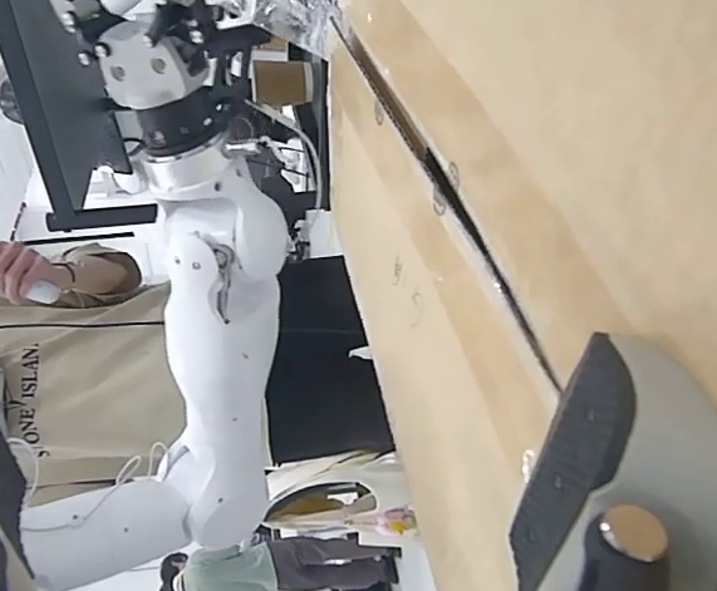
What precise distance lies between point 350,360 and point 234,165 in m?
0.486

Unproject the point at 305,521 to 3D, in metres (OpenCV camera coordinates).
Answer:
(-0.134, 0.556, 1.435)

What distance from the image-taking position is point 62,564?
20.81 inches

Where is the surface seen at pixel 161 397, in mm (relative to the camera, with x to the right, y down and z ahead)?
(-301, 163, 893)

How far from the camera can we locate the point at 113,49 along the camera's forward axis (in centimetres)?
42.4

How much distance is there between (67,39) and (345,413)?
630 millimetres

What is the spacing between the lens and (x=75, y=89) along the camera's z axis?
2.510 ft

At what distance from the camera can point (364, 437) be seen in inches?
35.27

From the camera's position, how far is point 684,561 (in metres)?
0.077

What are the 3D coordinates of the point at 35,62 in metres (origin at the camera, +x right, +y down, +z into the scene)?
(-0.350, -0.247, 0.630)

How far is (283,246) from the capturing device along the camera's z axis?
1.702 feet

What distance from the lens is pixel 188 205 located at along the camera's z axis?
487 millimetres

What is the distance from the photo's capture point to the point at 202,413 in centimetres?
53.7

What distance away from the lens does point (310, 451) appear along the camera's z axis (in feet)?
2.890
